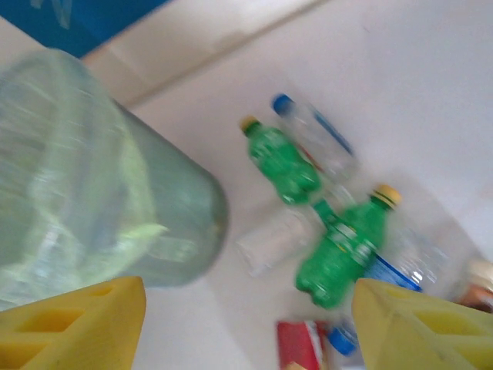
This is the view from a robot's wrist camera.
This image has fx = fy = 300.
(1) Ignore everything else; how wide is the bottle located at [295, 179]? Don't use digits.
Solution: six centimetres
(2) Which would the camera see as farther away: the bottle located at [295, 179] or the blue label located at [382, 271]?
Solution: the bottle
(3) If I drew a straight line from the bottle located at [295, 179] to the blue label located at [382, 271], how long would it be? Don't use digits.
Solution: fifteen centimetres
